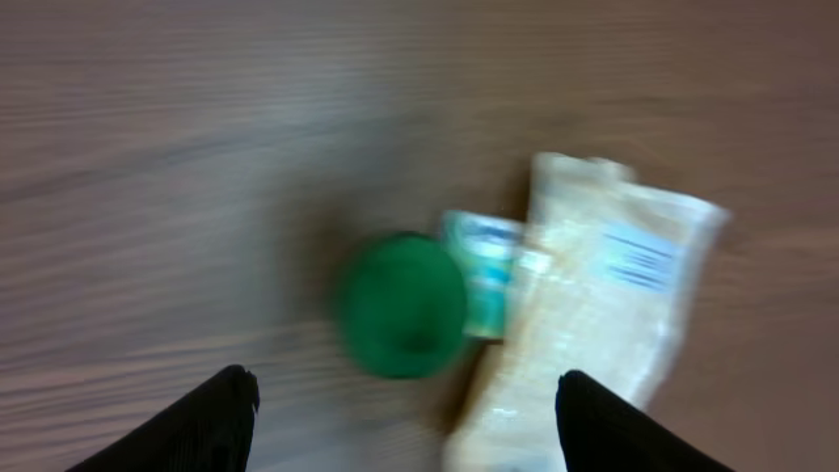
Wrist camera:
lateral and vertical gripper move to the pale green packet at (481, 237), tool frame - 3.8 cm right, 3.5 cm down
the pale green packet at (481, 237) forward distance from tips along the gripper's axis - 15.6 cm
